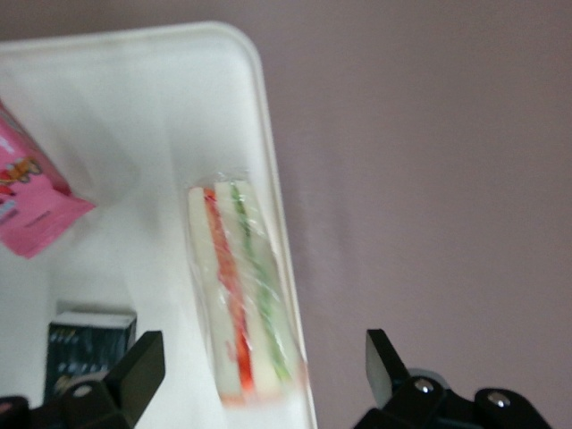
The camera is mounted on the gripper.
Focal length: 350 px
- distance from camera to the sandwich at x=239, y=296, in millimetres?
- Roughly 224mm.
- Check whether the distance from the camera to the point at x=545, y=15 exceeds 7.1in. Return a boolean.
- True
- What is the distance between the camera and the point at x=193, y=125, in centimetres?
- 25.7cm from the camera.
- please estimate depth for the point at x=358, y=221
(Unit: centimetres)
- About 28.1cm.
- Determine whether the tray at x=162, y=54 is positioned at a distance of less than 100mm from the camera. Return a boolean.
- False
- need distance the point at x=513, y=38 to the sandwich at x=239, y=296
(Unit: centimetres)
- It comes to 30.3cm.
